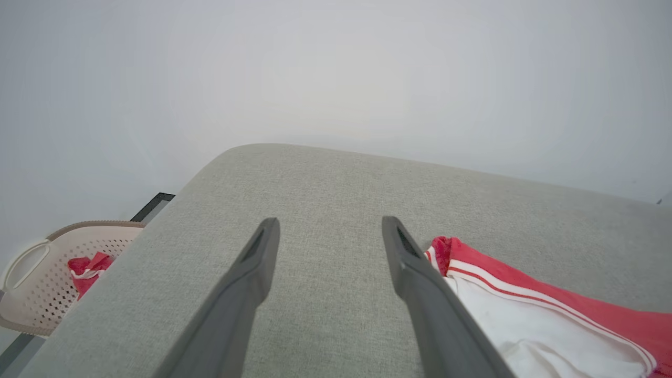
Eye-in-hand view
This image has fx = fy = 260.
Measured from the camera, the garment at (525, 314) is 21 centimetres away.
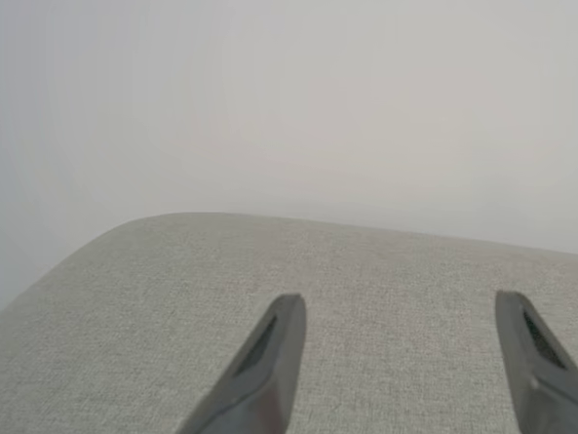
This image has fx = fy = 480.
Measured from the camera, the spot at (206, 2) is 56 centimetres away.
